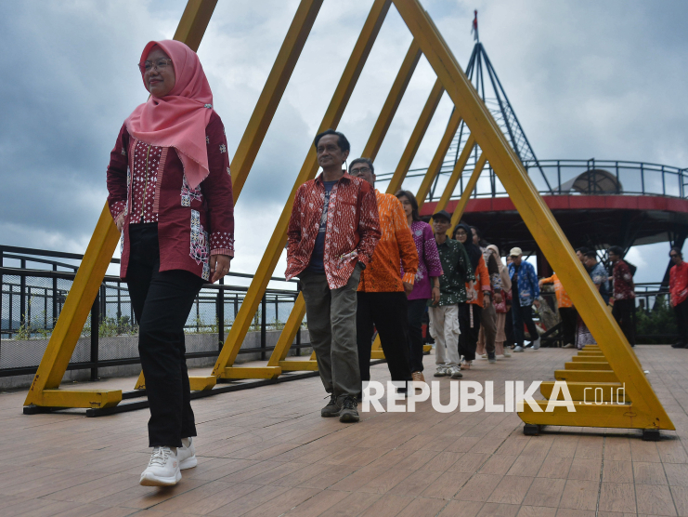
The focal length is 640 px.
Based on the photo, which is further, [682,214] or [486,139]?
[682,214]

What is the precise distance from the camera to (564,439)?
3.56 meters

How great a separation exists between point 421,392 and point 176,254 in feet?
11.7

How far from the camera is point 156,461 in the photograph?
8.54 ft

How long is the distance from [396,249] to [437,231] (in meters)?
2.79

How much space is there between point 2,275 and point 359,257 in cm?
412

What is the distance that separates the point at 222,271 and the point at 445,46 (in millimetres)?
2674

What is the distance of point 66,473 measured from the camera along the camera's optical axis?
2.89m

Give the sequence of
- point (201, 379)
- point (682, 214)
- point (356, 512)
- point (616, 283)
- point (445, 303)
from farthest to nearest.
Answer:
point (682, 214), point (616, 283), point (445, 303), point (201, 379), point (356, 512)

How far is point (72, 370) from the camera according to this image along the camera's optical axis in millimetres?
7193

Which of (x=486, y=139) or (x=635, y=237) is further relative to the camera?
(x=635, y=237)

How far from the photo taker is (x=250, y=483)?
2.67m

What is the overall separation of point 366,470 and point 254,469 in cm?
51

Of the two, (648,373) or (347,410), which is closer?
(347,410)

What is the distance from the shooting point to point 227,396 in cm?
568

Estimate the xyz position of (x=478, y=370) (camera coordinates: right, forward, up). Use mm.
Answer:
(1713, 8207, -1424)

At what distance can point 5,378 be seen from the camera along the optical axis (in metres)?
6.50

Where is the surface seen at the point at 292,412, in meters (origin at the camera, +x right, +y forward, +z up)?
(-0.38, 4.71, -1.12)

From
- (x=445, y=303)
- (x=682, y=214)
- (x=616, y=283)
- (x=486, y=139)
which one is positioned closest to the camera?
(x=486, y=139)

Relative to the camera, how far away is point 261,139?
572 centimetres

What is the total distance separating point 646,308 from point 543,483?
52.5ft

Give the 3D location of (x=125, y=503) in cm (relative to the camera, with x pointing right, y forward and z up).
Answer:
(-82, 242, -92)

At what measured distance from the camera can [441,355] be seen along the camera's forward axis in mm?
7432
